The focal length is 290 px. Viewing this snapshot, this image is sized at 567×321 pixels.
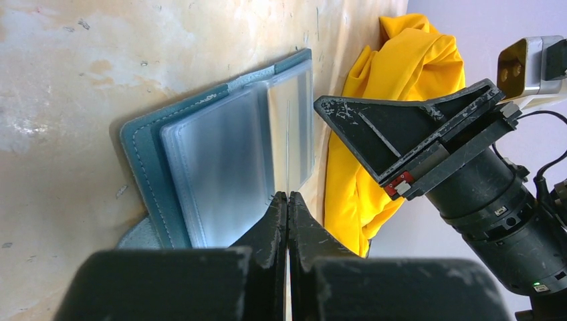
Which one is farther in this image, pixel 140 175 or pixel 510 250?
pixel 510 250

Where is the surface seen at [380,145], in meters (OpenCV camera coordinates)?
(0.069, -0.011, 0.214)

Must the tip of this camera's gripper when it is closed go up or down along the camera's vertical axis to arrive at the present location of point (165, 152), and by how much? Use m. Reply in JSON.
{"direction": "up", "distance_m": 0.022}

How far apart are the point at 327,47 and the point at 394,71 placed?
0.078m

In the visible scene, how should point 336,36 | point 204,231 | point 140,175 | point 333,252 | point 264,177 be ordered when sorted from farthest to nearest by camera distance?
point 336,36
point 264,177
point 204,231
point 140,175
point 333,252

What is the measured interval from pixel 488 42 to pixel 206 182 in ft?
1.987

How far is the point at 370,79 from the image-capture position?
30.0cm

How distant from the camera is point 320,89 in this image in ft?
0.842

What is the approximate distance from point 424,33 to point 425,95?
64 millimetres

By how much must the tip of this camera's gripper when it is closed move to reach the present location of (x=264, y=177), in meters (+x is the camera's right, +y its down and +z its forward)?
(-0.015, -0.009, 0.029)

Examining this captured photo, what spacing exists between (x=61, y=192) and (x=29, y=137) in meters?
0.020

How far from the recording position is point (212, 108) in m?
0.129

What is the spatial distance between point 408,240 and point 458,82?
0.431 metres

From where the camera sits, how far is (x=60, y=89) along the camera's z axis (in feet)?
0.284

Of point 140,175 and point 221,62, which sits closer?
point 140,175

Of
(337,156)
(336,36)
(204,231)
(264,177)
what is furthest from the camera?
(337,156)

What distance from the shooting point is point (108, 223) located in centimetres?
10.8

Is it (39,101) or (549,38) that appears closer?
(39,101)

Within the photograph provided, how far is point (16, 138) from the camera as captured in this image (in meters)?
0.080

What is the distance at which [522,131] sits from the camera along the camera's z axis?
1.675 feet

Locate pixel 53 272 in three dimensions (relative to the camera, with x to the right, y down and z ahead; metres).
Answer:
(-0.078, 0.037, 0.095)

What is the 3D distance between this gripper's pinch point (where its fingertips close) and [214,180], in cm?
3.8

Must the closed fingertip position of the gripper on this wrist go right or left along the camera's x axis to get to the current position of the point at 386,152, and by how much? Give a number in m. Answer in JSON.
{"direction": "right", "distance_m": 0.072}

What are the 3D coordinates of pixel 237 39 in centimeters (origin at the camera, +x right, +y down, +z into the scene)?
(-2.7, -6.3, 15.0)

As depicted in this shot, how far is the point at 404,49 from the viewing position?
11.43 inches

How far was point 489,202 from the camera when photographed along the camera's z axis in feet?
0.636
